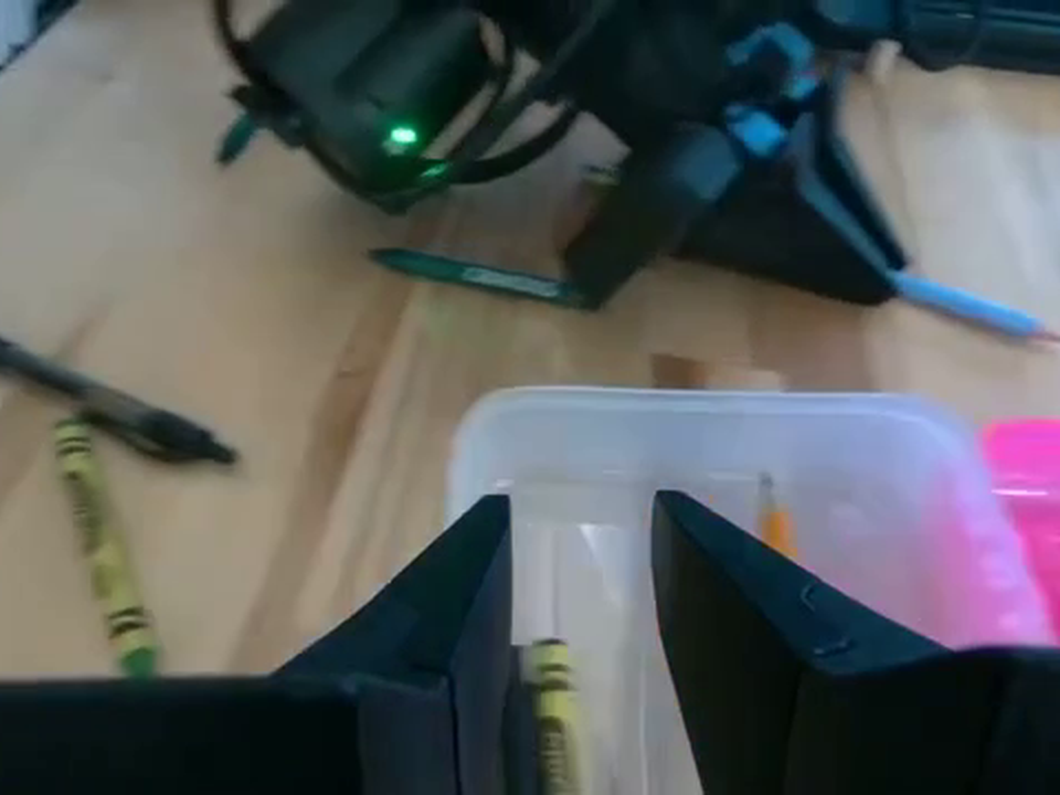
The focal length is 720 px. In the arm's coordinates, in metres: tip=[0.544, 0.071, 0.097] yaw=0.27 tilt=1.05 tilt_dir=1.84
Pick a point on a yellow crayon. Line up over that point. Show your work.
Yellow crayon: pixel (548, 696)
Spot straight below the gripper: (550, 695)
Gap right in the picture ≈ 0.000 m
Gap up in the picture ≈ -0.001 m
Picture right, in the arm's axes = (cos(yaw), sin(yaw)) = (cos(0.27), sin(0.27)) = (0.964, 0.267)
Picture up, in the arm's axes = (-sin(yaw), cos(yaw)) = (-0.267, 0.964)
Move = gap right × picture right + gap up × picture up = 0.000 × (0.964, 0.267) + (-0.001) × (-0.267, 0.964) = (0.000, -0.001) m
Target = tip + move = (0.544, 0.071) + (0.000, -0.001) = (0.544, 0.070) m
Distance to move = √(0.000² + (-0.001)²) = 0.001 m
Already lined up (within 0.02 m)? 0.001 < 0.02, so yes
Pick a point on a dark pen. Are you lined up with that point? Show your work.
Dark pen: pixel (69, 387)
Spot straight below the gripper: (550, 695)
Gap right in the picture ≈ -0.147 m
Gap up in the picture ≈ 0.088 m
Picture right, in the arm's axes = (cos(yaw), sin(yaw)) = (cos(0.27), sin(0.27)) = (0.964, 0.267)
Picture up, in the arm's axes = (-sin(yaw), cos(yaw)) = (-0.267, 0.964)
Move = gap right × picture right + gap up × picture up = -0.147 × (0.964, 0.267) + 0.088 × (-0.267, 0.964) = (-0.165, 0.046) m
Target = tip + move = (0.544, 0.071) + (-0.165, 0.046) = (0.379, 0.117) m
Distance to move = √((-0.165)² + 0.046²) = 0.171 m
Lined up (within 0.02 m)? 0.171 ≥ 0.02, so no
